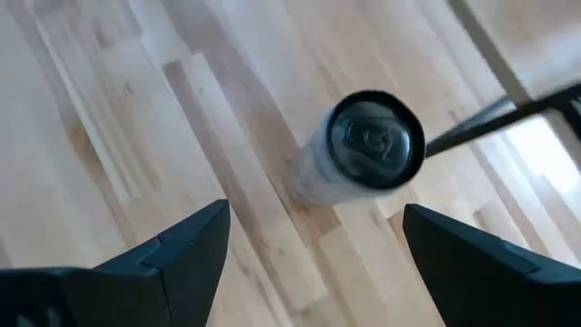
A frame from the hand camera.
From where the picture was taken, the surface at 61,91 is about 28.1cm away.
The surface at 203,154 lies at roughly 29.1cm from the camera.
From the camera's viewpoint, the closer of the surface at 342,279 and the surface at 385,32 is the surface at 342,279.
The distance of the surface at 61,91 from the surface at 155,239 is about 29.7cm.
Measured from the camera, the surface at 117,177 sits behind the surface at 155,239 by 20.3cm.
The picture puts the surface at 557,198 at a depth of 34.4cm.
